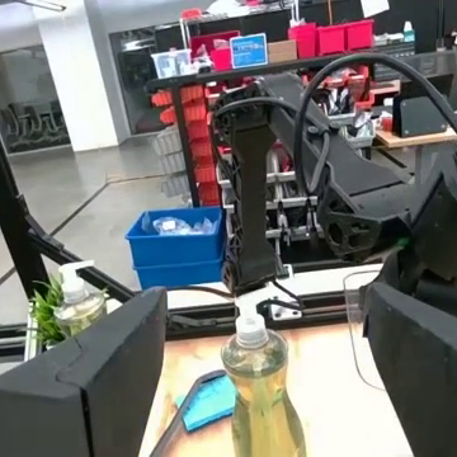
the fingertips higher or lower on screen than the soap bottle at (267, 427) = Higher.
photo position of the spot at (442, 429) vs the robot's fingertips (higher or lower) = Lower.
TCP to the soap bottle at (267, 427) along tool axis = 8 in.
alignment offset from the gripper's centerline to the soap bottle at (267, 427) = Right 1 in, down 10 in.
